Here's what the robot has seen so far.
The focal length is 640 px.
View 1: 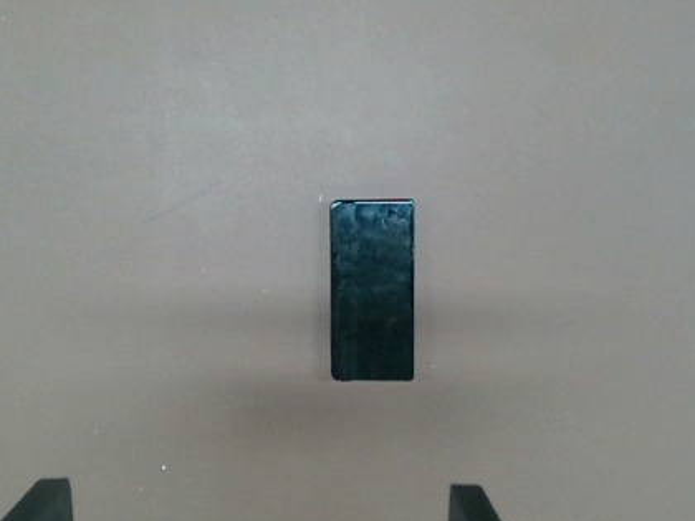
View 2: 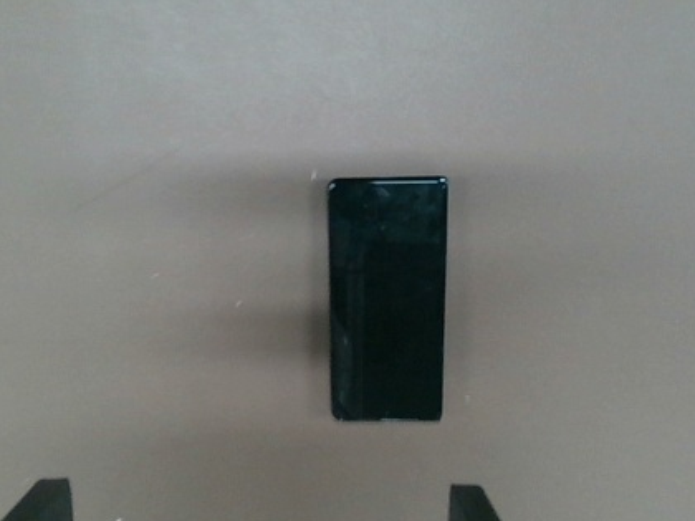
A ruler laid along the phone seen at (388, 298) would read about 6.0 inches.
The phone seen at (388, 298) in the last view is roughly 2.7 inches across.
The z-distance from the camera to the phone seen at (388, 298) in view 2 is 15.2 inches.
